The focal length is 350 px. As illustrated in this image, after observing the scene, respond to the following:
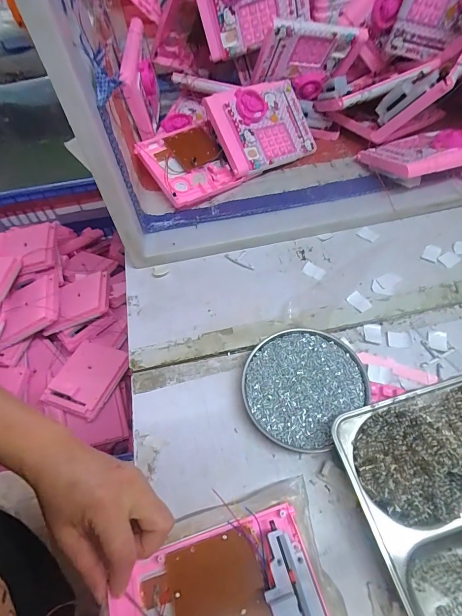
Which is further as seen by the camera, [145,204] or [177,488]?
[145,204]

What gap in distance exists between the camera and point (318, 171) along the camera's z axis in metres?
0.573

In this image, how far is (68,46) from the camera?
12.23 inches

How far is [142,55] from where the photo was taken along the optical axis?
0.601 m

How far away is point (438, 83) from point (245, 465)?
51.9cm

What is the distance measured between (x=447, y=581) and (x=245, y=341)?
29.1 cm

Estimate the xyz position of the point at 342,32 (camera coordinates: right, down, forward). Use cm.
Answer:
(16.9, -41.6, 51.7)

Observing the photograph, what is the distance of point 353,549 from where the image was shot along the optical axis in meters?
0.318

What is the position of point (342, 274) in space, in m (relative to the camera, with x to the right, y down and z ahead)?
(0.154, -0.047, 0.474)

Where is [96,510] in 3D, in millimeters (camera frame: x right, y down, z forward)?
(-105, 159, 274)

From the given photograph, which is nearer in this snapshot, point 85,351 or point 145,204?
point 145,204

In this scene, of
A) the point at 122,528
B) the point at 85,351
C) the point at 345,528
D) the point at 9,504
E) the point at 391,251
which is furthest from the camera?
the point at 85,351

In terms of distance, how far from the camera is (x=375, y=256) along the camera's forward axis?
48.7cm

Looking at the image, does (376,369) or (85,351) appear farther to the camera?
(85,351)

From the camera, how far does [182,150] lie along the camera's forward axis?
56.8cm

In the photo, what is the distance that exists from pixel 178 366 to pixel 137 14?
1.947 feet

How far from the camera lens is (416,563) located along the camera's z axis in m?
0.304

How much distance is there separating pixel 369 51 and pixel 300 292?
44.2 cm

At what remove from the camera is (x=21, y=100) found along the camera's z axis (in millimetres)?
1723

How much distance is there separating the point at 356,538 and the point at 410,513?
0.057m

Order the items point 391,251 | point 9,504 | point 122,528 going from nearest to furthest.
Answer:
1. point 122,528
2. point 9,504
3. point 391,251

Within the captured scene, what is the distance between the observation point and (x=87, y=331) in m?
0.830

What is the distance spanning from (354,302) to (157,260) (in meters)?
0.280
